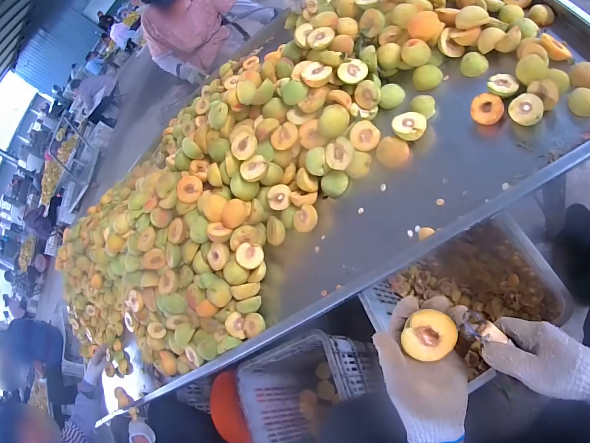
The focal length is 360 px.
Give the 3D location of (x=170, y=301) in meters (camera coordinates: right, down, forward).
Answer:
(-0.322, 0.188, 0.838)

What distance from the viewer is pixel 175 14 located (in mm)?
1438

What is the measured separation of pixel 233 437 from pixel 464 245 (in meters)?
0.969

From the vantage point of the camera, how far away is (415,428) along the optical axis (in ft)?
1.042

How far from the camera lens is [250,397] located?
3.174 feet

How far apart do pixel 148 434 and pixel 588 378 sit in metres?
1.181

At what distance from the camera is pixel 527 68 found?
501 millimetres

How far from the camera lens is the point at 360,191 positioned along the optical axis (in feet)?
2.362

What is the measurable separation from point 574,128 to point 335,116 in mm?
468

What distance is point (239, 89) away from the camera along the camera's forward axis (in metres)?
0.777

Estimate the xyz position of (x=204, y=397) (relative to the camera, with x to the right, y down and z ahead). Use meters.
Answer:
(-0.398, 0.657, 1.246)

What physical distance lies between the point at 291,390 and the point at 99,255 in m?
0.784

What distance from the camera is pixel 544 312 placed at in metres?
0.624

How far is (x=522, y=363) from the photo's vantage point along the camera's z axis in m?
0.274

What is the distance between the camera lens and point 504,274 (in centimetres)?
71.5

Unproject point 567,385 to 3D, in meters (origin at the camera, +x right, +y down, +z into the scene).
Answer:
(0.246, 0.161, 0.238)
